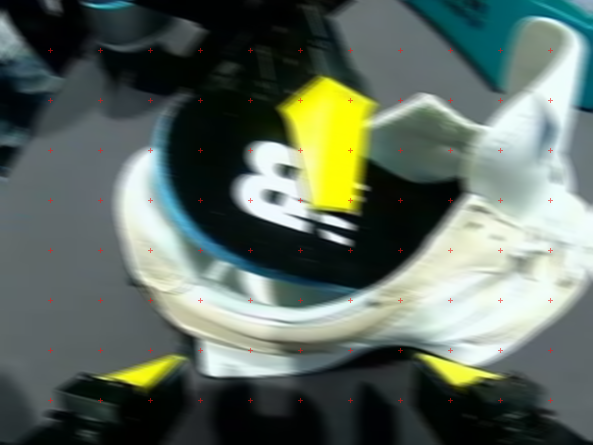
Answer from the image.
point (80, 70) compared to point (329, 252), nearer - point (329, 252)
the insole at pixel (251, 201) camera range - 0.086 m
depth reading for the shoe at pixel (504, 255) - 0.094 m
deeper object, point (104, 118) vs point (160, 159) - point (104, 118)
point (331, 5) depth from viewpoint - 0.118 m
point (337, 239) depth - 0.098 m
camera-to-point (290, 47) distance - 0.109 m
